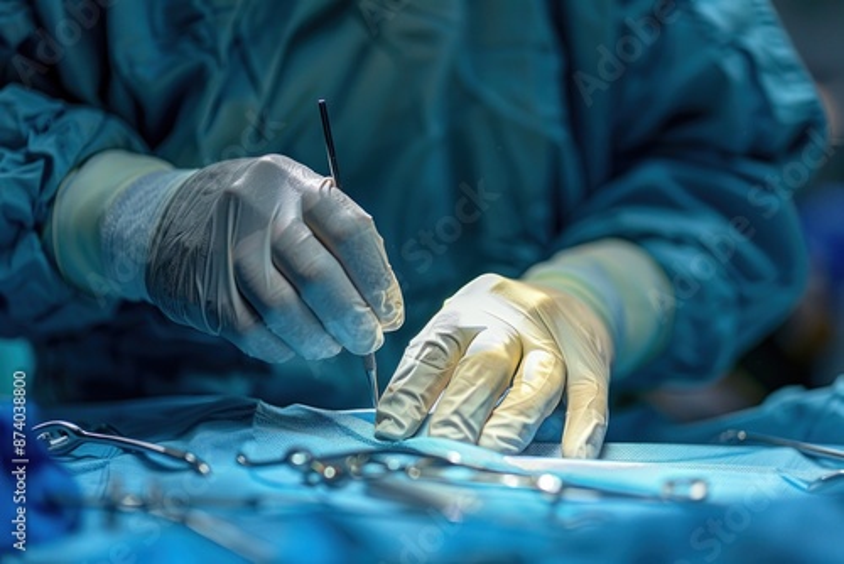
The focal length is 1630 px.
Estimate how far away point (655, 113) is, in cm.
114.3
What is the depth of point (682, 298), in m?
1.105
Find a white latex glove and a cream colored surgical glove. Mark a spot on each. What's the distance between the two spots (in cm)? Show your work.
White latex glove: pixel (233, 250), depth: about 83.6 cm
Cream colored surgical glove: pixel (530, 352), depth: about 89.1 cm
Difference across the image: about 16.5 cm
Depth difference = 89.1 - 83.6 = 5.5 cm
Distance = sqrt(difference across the image^2 + depth difference^2) = sqrt(16.5^2 + 5.5^2) = 17.4 cm
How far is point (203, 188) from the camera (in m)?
0.867
